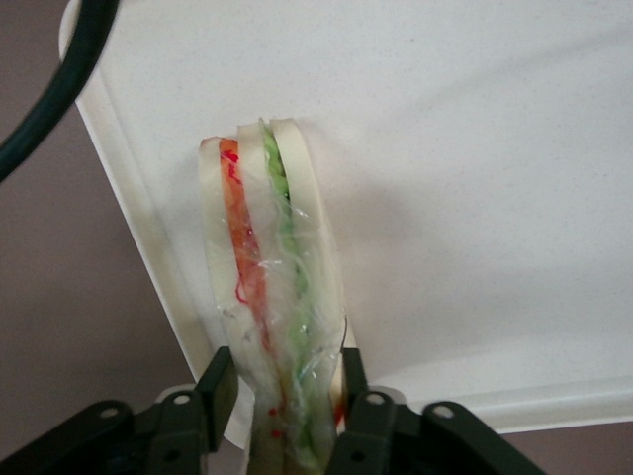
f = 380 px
Question: I need to point straight at the sandwich at x=267, y=287. How much left/right, how much up/down?
Options: left by 0.6 centimeters, up by 4.1 centimeters | left by 0.6 centimeters, down by 4.1 centimeters
Answer: left by 0.6 centimeters, up by 4.1 centimeters

